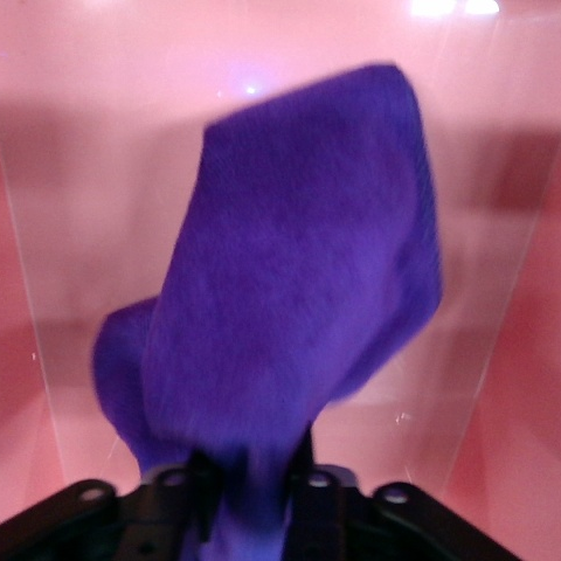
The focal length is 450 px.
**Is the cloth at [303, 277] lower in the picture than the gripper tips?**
no

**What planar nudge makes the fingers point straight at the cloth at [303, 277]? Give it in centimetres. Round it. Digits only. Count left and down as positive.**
[-1, -6]

